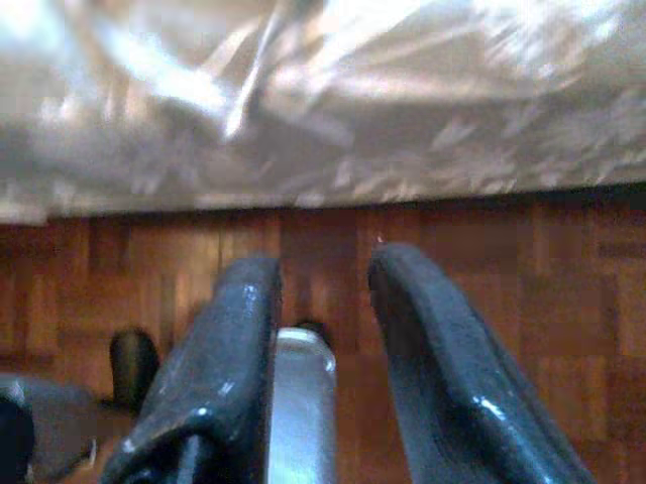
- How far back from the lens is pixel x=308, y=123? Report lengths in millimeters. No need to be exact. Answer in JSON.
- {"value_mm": 348}
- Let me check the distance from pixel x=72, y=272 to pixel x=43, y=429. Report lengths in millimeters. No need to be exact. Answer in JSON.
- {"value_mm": 387}
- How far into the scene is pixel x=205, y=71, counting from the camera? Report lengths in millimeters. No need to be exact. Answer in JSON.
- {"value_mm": 279}
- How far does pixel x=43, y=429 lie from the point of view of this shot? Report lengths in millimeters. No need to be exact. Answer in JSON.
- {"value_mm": 388}
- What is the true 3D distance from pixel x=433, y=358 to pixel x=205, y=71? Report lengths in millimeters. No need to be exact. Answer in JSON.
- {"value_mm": 273}
